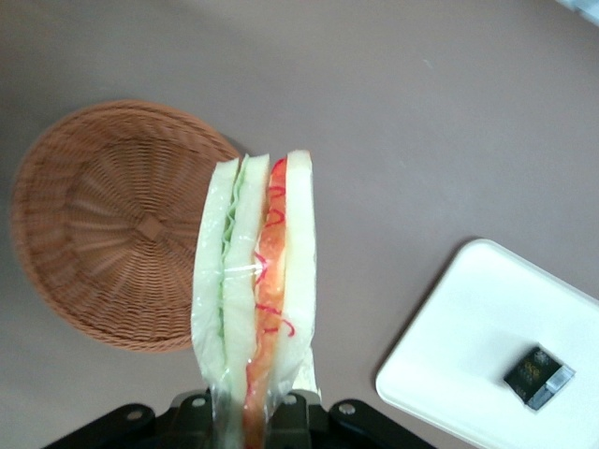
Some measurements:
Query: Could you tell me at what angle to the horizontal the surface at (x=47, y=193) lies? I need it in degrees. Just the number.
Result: 57
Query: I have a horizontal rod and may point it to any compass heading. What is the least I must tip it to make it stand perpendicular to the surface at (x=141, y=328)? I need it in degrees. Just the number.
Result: 34
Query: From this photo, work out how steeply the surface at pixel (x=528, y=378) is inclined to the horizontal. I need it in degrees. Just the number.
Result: 82
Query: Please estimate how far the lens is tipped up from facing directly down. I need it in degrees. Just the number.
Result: 11
